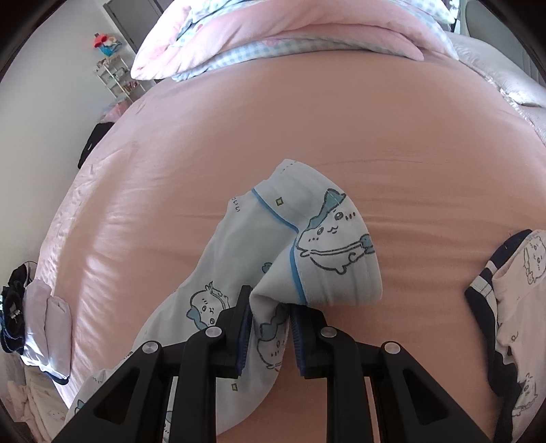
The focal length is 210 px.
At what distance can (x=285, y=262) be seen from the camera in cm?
8.5

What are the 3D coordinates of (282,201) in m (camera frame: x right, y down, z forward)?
(0.005, -0.019, 0.112)

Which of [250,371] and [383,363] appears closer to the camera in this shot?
[383,363]

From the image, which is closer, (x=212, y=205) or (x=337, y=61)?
(x=212, y=205)

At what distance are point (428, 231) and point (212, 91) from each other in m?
0.500

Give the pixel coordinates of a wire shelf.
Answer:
(116, 78)

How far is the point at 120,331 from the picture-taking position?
0.159 m

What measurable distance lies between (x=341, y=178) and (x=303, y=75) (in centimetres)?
28.1

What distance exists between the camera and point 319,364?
61mm

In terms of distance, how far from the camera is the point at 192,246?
178 millimetres

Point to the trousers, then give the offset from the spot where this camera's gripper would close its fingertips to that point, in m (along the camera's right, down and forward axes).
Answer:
(306, 244), offset (0.013, -0.033, -0.044)

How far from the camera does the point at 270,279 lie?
0.084 metres

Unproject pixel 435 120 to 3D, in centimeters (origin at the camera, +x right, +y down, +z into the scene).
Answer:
(19.2, -13.8, 16.4)

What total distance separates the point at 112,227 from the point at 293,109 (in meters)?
0.309

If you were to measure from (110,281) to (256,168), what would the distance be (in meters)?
0.221

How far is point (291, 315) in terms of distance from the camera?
0.282 feet

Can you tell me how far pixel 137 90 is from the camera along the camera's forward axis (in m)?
1.568

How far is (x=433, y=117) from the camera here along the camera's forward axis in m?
0.167

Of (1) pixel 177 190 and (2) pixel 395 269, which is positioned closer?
(2) pixel 395 269

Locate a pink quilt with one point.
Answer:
[290, 33]
